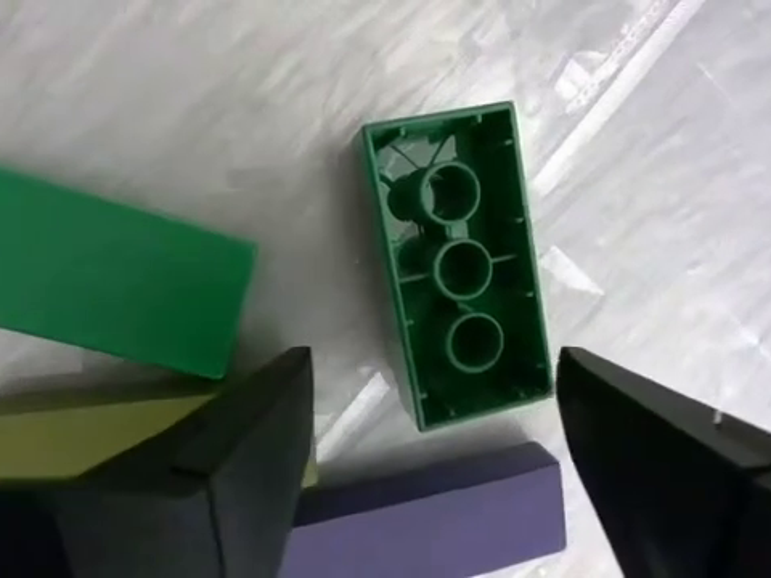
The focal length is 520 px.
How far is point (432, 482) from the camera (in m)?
0.129
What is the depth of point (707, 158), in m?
0.144
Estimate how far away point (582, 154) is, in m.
0.137
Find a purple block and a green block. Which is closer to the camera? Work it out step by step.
Purple block: at (461, 519), depth ≈ 12.4 cm
Green block: at (44, 262), depth ≈ 10.0 cm
Compare the depths: 10.0 < 12.4
Closer: green block
